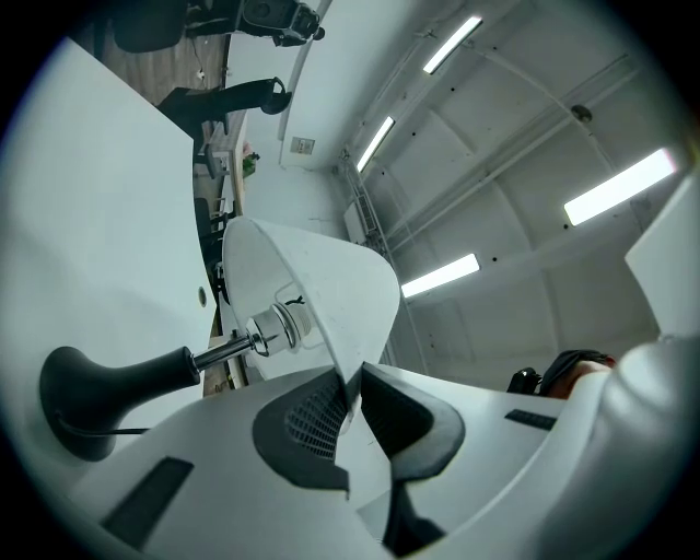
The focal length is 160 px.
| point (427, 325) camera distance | 3.22 m |
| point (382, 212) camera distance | 3.63 m |
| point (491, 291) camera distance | 2.08 m |
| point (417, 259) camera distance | 3.19 m |
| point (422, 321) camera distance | 3.31 m |
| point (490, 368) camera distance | 2.13 m |
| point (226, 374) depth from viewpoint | 2.04 m |
